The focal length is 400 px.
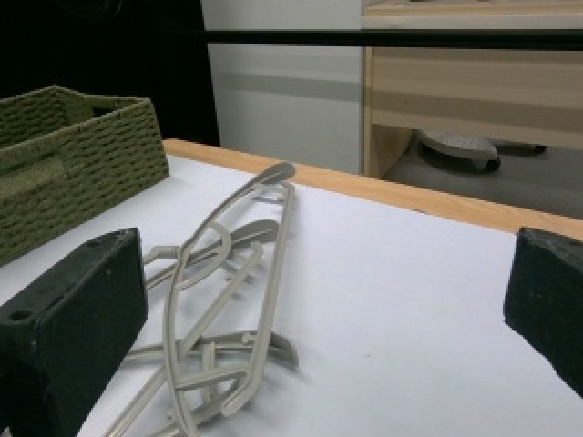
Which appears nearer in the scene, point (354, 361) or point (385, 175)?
point (354, 361)

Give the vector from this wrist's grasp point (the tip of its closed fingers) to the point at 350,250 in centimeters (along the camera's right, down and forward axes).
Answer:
(5.4, 2.7, 30.8)

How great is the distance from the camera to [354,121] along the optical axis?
1570mm

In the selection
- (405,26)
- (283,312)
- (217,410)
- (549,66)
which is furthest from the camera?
(405,26)

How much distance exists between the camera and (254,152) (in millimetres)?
1900

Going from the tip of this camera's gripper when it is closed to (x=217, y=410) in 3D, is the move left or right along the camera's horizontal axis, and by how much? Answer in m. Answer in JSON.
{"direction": "left", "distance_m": 0.058}

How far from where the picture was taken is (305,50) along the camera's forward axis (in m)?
1.526

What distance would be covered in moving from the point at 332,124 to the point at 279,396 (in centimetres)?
144.8

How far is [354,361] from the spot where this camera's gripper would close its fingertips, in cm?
21.9

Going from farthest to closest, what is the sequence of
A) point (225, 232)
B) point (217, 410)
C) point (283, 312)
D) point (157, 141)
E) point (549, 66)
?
point (549, 66) → point (157, 141) → point (225, 232) → point (283, 312) → point (217, 410)

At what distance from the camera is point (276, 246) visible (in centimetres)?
42.1

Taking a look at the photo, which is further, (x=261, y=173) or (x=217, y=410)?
(x=261, y=173)

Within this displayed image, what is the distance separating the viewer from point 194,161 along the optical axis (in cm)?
66.4

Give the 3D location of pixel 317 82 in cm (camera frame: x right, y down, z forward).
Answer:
(10.5, -53.8, 156.8)

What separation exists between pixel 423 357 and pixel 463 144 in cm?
171.5

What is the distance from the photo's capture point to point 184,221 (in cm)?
49.7

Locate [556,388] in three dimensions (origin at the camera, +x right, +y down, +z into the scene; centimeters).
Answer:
(18.0, 11.6, 26.9)

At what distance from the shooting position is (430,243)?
41.9 centimetres

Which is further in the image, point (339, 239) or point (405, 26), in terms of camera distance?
point (405, 26)

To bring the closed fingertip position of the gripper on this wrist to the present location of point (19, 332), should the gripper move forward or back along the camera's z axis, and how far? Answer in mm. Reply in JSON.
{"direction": "back", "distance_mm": 54}

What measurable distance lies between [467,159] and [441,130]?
1.856 feet

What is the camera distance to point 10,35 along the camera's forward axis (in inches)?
39.45

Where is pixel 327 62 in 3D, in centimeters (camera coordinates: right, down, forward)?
(13.6, -59.4, 150.7)

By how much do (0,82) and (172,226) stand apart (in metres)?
0.879

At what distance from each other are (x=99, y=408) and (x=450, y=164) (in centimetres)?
187.5

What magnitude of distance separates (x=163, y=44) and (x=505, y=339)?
143.5cm

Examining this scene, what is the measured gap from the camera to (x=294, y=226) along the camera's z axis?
46.7 centimetres
